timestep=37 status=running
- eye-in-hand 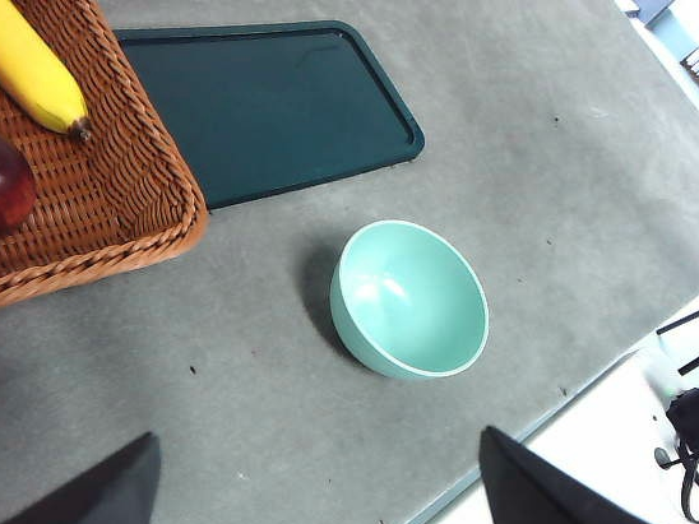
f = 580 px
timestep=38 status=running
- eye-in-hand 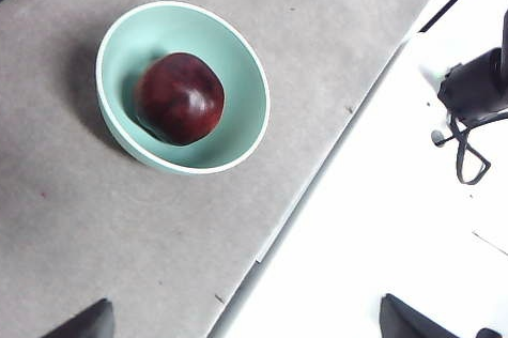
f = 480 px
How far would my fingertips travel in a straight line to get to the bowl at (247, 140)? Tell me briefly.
23.1 centimetres.
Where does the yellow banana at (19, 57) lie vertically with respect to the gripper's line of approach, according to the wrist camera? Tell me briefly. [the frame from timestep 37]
You need 8.9 centimetres up.
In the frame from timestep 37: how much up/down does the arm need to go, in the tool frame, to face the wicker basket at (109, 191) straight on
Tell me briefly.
Just 0.9 centimetres up.
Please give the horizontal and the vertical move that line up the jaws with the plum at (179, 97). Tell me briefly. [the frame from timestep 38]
4.6 centimetres to the left and 1.9 centimetres up, roughly.
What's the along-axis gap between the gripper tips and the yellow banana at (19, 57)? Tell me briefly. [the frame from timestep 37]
Around 27.4 centimetres forward.
